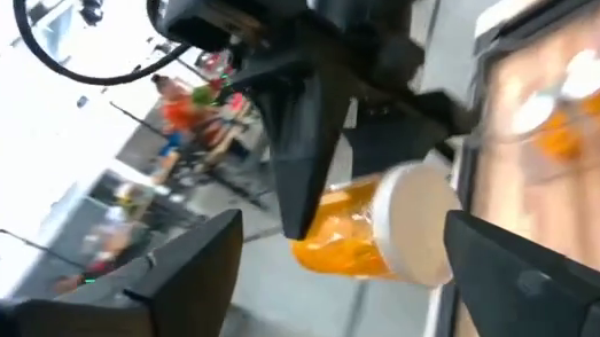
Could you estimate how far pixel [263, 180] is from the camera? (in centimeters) 368.6
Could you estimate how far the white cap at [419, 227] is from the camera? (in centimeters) 13.3
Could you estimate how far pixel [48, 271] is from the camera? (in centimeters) 331.8
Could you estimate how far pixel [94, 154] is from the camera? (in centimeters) 345.7
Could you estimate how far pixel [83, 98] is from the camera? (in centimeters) 344.5
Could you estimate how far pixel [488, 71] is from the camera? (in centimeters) 63.3
